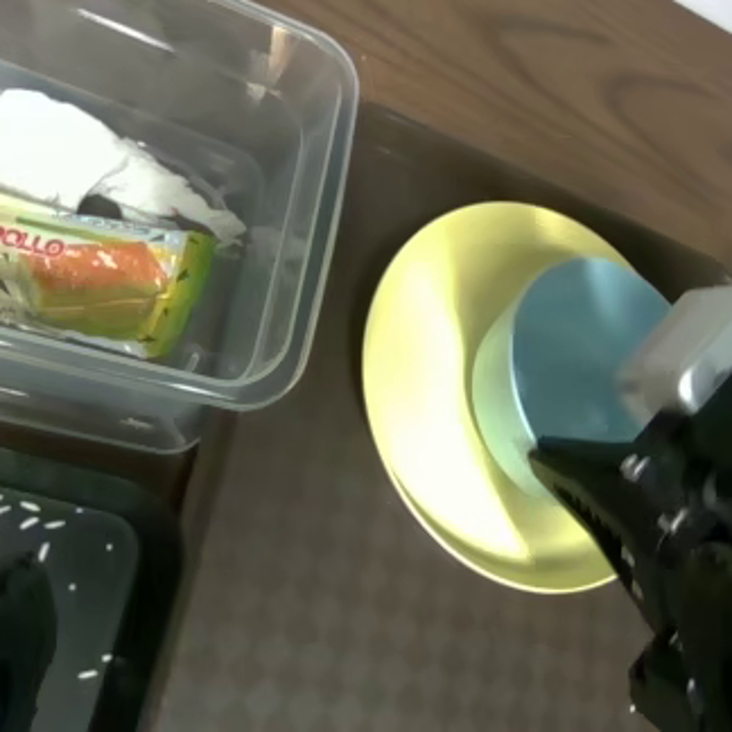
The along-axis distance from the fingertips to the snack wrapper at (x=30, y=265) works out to 18 centimeters.
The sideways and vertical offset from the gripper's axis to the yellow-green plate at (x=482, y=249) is 6 centimeters to the right and 5 centimeters down.
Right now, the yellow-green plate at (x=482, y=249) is 29 centimeters from the gripper tips.
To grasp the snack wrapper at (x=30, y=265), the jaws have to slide left.
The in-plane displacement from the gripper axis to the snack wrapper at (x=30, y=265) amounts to 12 centimeters to the left and 3 centimeters down.
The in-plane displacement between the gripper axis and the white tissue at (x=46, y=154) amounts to 12 centimeters to the left and 1 centimeter up.
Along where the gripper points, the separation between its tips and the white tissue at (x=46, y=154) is 20 centimeters.
